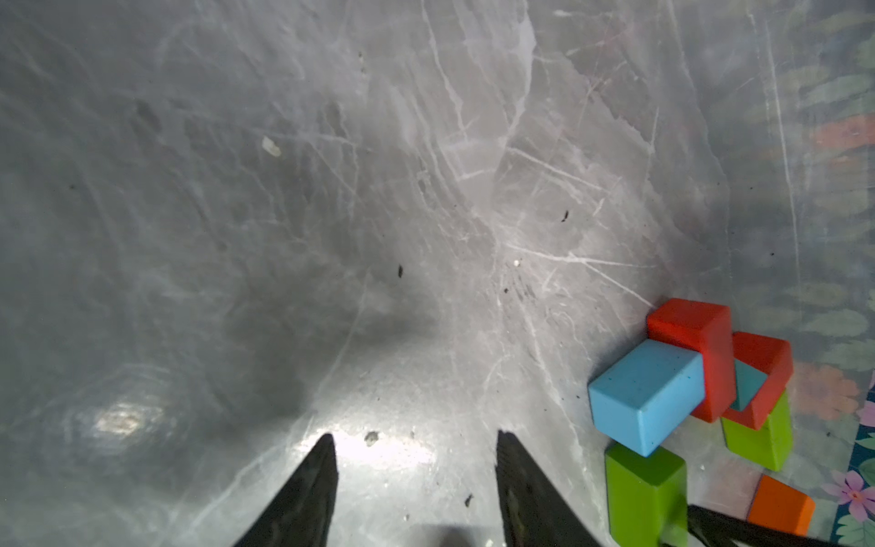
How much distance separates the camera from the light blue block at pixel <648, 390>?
156 millimetres.
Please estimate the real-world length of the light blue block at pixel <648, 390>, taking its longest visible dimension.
63 millimetres.
